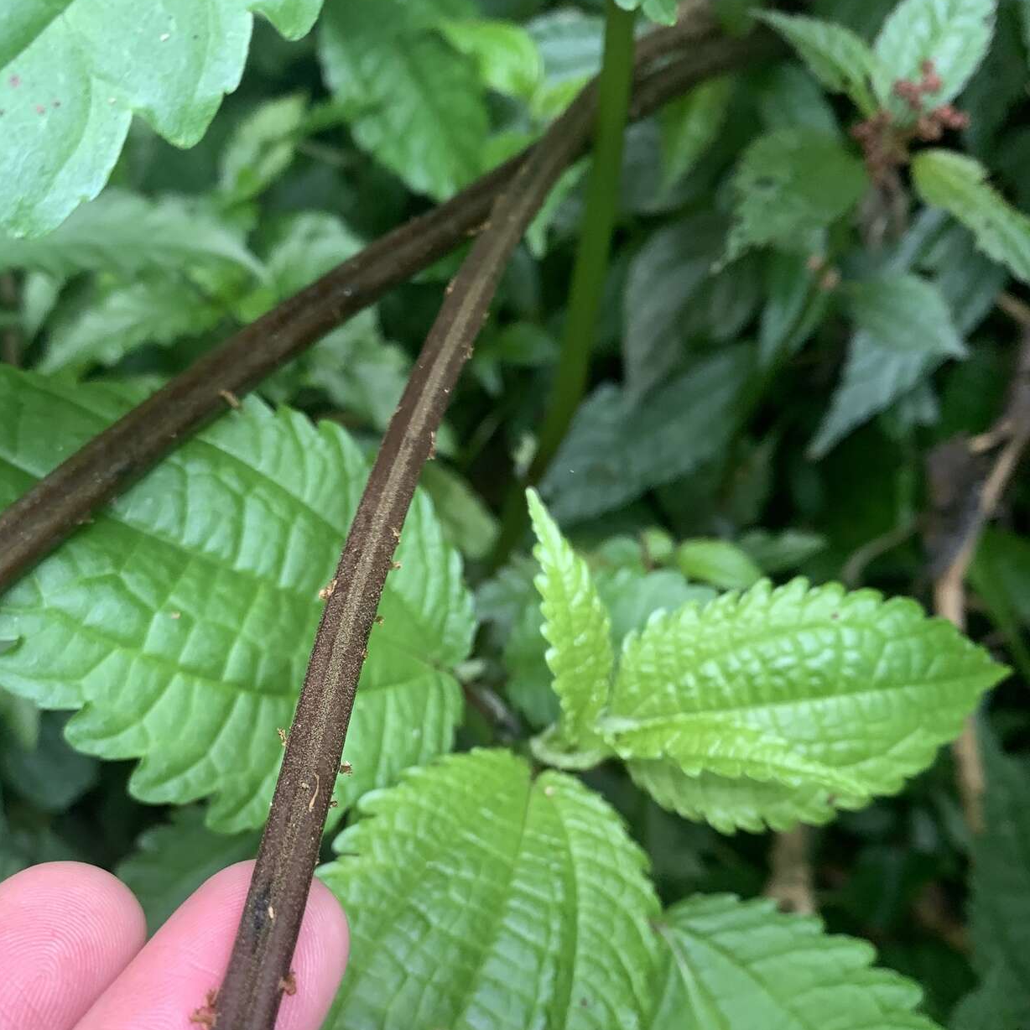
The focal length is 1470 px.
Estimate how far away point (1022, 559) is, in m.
0.273
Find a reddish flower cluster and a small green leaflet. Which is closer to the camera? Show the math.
Reddish flower cluster: pixel (902, 136), depth ≈ 23.0 cm
Small green leaflet: pixel (168, 579), depth ≈ 18.0 cm
Depths: 18.0 < 23.0
Answer: small green leaflet
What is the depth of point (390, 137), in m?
0.266
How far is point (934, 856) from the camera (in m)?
0.271
